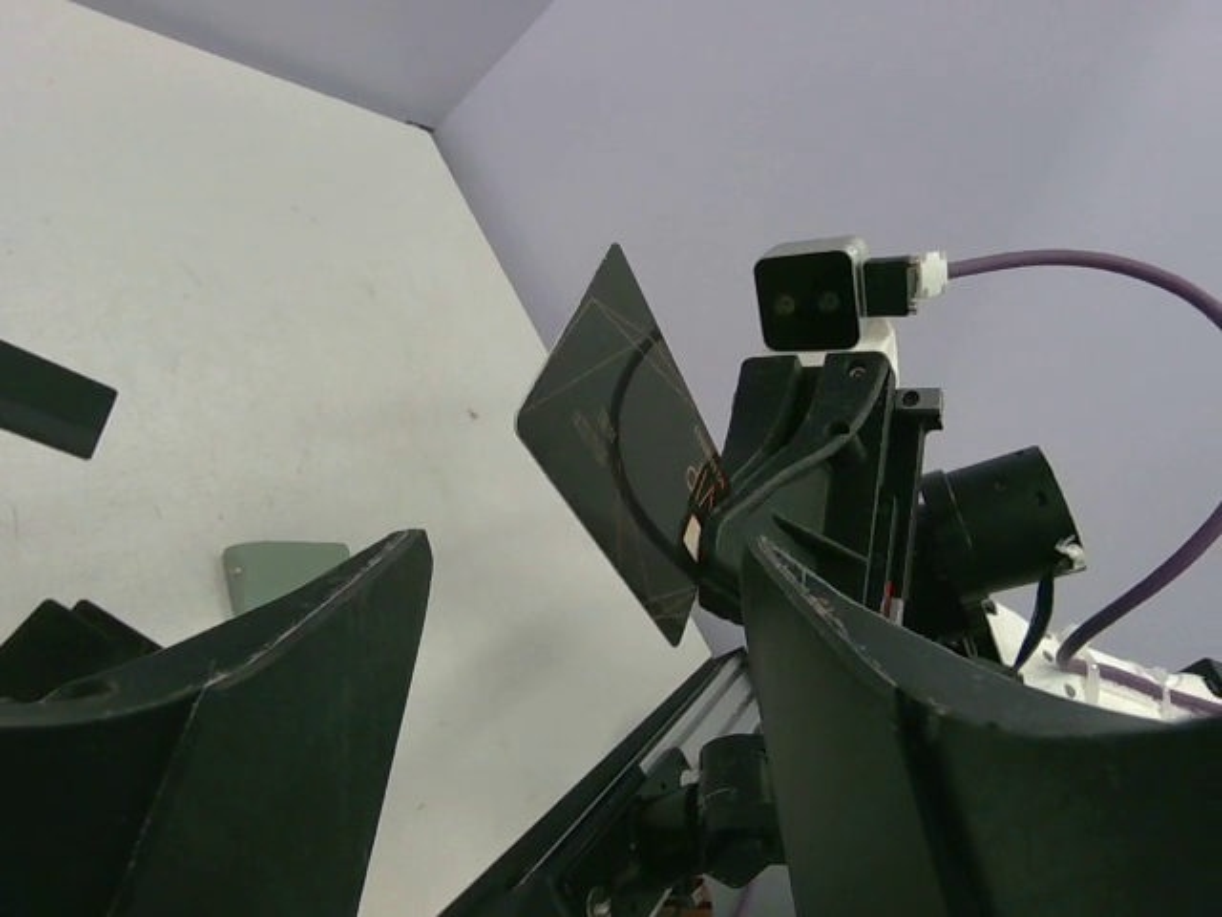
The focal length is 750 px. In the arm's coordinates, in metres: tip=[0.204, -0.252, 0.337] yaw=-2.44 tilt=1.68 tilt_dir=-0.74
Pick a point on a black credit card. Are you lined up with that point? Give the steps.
Black credit card: at (613, 428)
Going straight down, the gripper lands: left of the picture
Gap right in the picture ≈ 0.001 m
Gap up in the picture ≈ 0.035 m
Picture right, in the arm's axes = (cos(yaw), sin(yaw)) = (cos(-2.44), sin(-2.44)) = (-0.764, -0.645)
Picture up, in the arm's axes = (-sin(yaw), cos(yaw)) = (0.645, -0.764)
Move = gap right × picture right + gap up × picture up = 0.001 × (-0.764, -0.645) + 0.035 × (0.645, -0.764) = (0.022, -0.027) m
Target = tip + move = (0.204, -0.252) + (0.022, -0.027) = (0.226, -0.279) m
Distance to move = √(0.022² + (-0.027)²) = 0.035 m
Lined up (within 0.02 m)? 0.035 ≥ 0.02, so no
